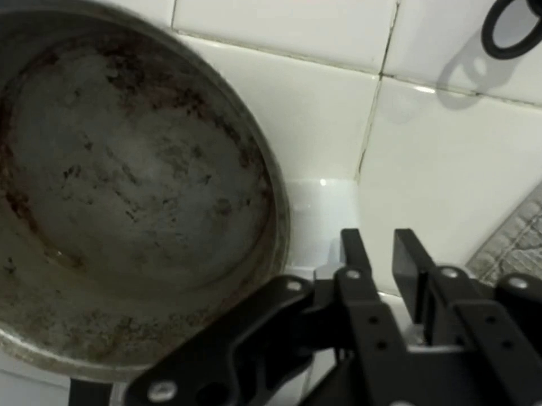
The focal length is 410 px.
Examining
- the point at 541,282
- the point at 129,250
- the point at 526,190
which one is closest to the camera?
the point at 541,282

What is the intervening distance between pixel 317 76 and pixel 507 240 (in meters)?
0.127

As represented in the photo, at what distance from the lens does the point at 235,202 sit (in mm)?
217

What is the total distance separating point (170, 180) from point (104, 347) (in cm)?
8.7

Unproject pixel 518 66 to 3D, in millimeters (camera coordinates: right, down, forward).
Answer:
(120, -67, 192)

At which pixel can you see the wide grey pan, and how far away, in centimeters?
[127,186], 22.4 centimeters

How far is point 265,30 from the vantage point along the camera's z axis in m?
0.213

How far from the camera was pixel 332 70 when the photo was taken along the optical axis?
0.209 meters

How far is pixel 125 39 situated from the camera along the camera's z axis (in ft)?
0.619

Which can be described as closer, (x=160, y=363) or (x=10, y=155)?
(x=160, y=363)

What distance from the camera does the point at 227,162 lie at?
212 mm

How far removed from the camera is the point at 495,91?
19.6cm

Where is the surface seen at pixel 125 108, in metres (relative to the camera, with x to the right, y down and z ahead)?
(-0.071, -0.046, 0.210)

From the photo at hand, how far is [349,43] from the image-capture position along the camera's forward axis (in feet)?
0.675

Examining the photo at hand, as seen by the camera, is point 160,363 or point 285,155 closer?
point 160,363

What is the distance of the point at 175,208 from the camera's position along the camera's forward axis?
22.4 centimetres

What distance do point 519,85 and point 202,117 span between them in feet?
0.510

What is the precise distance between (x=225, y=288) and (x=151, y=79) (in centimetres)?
10.9
